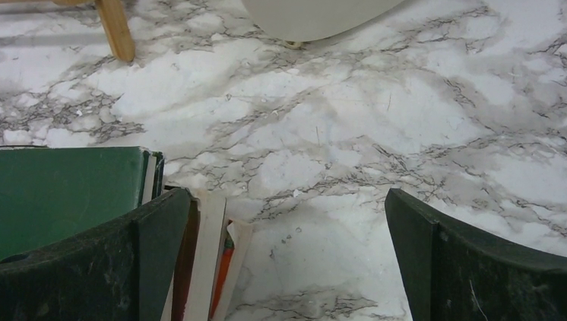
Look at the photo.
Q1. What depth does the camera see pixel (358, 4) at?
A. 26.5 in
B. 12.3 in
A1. B

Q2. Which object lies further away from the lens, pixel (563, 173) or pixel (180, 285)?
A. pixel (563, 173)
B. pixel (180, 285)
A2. A

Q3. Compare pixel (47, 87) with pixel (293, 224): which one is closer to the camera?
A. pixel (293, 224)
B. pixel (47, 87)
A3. A

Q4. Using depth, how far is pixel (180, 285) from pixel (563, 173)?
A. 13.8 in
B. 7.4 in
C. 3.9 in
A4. A

